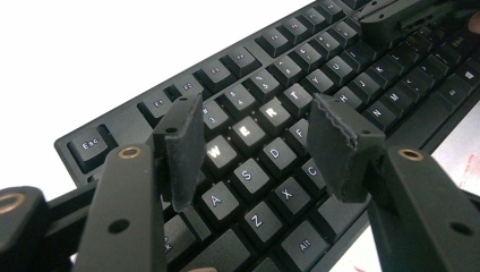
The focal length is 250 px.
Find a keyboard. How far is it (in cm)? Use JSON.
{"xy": [265, 222], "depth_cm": 11.1}
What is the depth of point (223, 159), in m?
0.122
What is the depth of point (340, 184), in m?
0.080
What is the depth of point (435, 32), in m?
0.183
